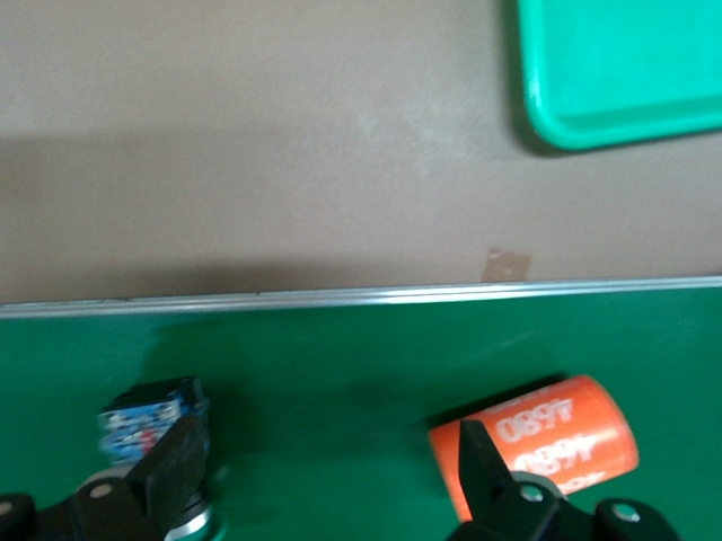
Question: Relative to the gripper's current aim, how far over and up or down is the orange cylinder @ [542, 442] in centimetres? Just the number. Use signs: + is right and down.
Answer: (9.1, 2.0)

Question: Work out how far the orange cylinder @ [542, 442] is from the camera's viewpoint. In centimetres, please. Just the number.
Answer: 19.5

